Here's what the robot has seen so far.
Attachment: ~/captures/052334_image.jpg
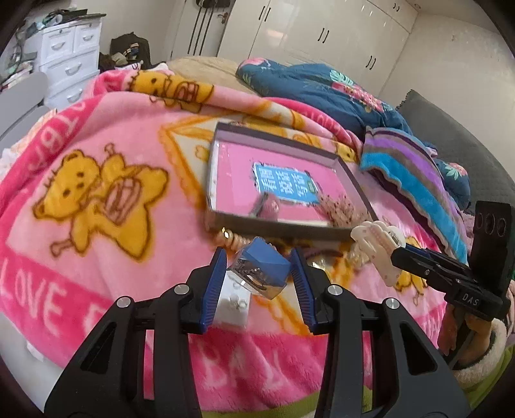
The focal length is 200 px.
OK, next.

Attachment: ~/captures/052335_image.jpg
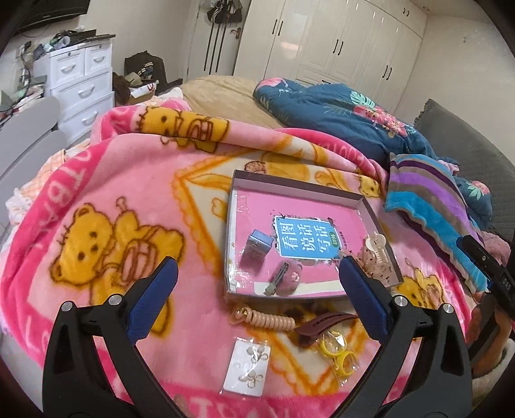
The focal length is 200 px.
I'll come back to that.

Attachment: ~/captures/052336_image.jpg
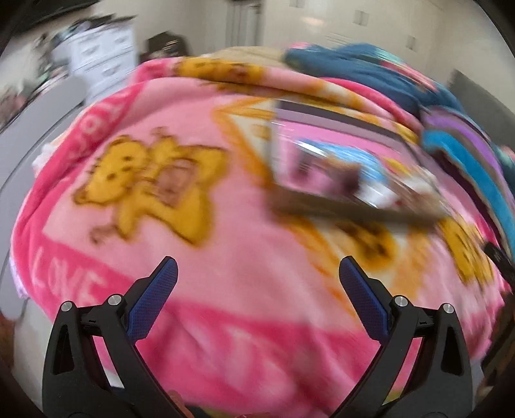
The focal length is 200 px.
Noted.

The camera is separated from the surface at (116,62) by seventy-nine centimetres.
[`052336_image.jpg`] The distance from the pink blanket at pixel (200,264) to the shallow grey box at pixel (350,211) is seventeen centimetres.
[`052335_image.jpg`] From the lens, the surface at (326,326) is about twenty centimetres away.
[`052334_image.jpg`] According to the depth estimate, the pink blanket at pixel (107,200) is twenty-one centimetres from the camera.
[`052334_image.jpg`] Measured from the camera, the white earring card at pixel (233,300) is seventeen centimetres away.
